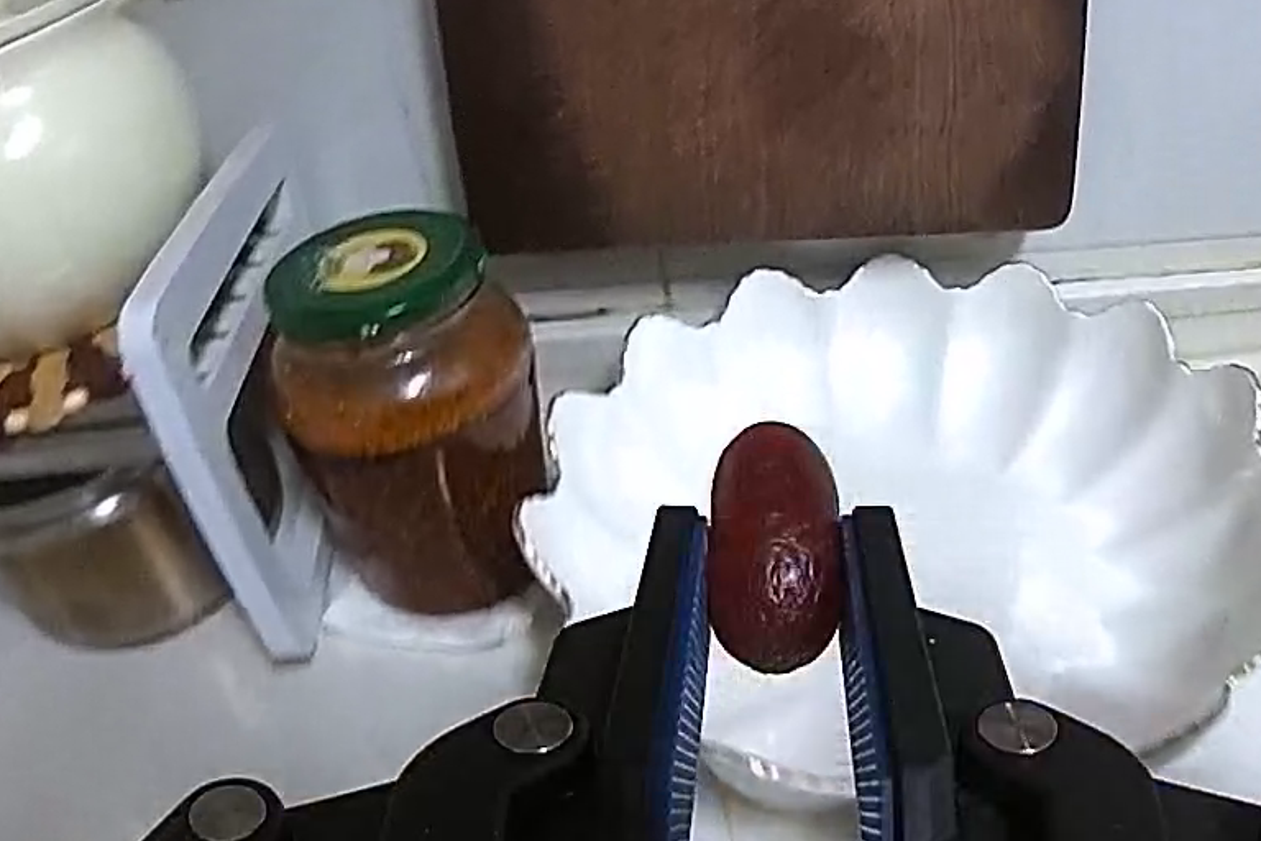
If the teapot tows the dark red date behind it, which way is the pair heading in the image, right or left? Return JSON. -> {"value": "left"}
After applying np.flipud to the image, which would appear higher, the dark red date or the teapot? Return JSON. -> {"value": "the dark red date"}
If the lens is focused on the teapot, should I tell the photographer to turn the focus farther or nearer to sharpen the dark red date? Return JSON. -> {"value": "nearer"}
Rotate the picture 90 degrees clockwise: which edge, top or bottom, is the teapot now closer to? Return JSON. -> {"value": "top"}
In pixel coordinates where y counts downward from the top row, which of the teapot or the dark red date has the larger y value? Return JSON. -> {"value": "the dark red date"}
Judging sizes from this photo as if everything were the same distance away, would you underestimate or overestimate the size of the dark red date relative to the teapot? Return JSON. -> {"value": "overestimate"}
